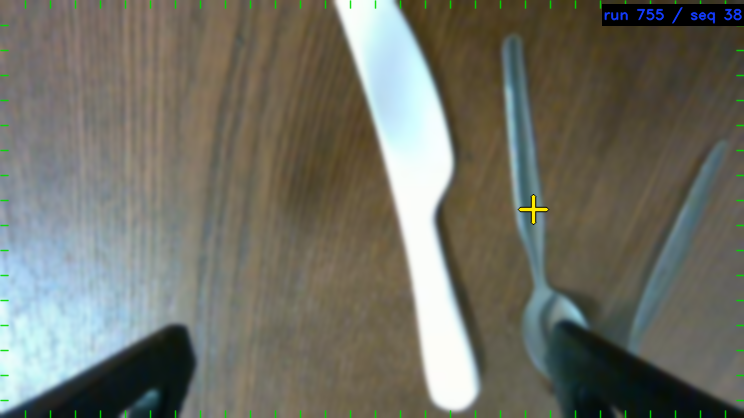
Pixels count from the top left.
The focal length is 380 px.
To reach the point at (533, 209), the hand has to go right.
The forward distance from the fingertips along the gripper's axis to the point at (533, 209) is 6 cm.
